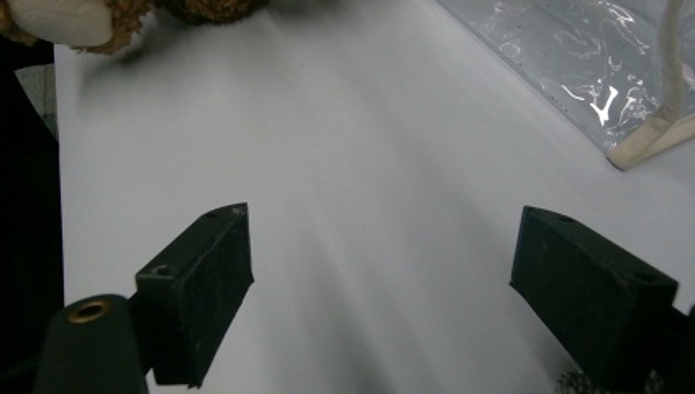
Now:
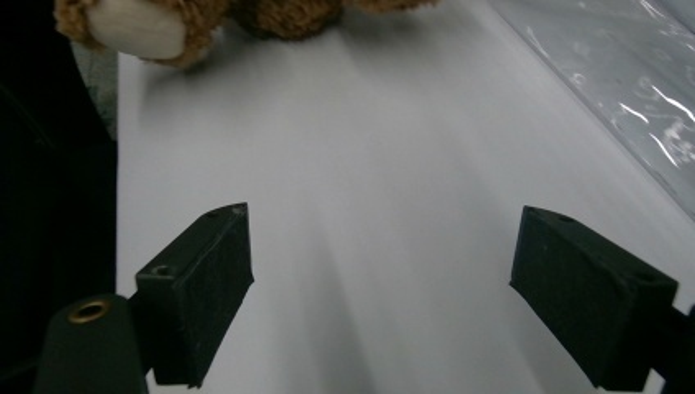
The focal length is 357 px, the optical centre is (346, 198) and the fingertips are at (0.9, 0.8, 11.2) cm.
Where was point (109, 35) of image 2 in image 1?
[32, 22]
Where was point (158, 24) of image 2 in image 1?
[81, 7]
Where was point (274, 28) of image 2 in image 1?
[203, 11]
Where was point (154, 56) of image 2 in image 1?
[84, 43]
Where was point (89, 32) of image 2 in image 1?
[12, 20]
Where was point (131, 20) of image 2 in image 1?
[53, 5]
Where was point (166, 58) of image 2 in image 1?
[96, 45]
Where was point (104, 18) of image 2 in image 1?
[25, 5]
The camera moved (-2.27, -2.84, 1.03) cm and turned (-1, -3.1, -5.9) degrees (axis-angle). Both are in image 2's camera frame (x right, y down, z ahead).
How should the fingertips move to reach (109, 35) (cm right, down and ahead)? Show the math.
In image 1: (32, 22)
Lens distortion: small
With the camera's turn undone = (32, 22) rotated by (1, 3.1, 5.9) degrees = (81, -7)
Disparity in y = -7 - 35 = -42 px
Pixels from centre = -7 - 198 = -205 px
Depth = (focal length * move down - pixels from centre * move ahead) / disparity = (357 * (-2.84) - (-205) * 1.03) / (-42) = (-1013.88 - (-211.15)) / (-42) = -802.73 / (-42) = 19.1 cm
Right of the camera: about -12.9 cm
Down from the camera: about -8.8 cm
Offset = (right, down, depth) - fingertips = (-12.9, -8.8, 19.1) - (0.9, 0.8, 11.2) = (-13.8, -9.6, 7.9) cm
Between the fingers? no
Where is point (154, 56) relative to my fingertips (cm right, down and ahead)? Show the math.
In image 1: (84, 43)
Lens distortion: small
With the camera's turn undone = (84, 43) rotated by (1, 3.1, 5.9) degrees = (127, 17)
Disparity in y = 17 - 56 = -39 px
Pixels from centre = 17 - 198 = -181 px
Depth = (focal length * move down - pixels from centre * move ahead) / disparity = (357 * (-2.84) - (-181) * 1.03) / (-39) = (-1013.88 - (-186.43)) / (-39) = -827.45 / (-39) = 21.2 cm
Right of the camera = (x - centre x) * depth / focal length = (154 - 346) * 21.2 / 357 = -11.4 cm
Down from the camera = (y - centre y) * depth / focal length = (56 - 198) * 21.2 / 357 = -8.4 cm
Offset = (right, down, depth) - fingertips = (-11.4, -8.4, 21.2) - (0.9, 0.8, 11.2) = (-12.3, -9.2, 10.0) cm
Between the fingers? no
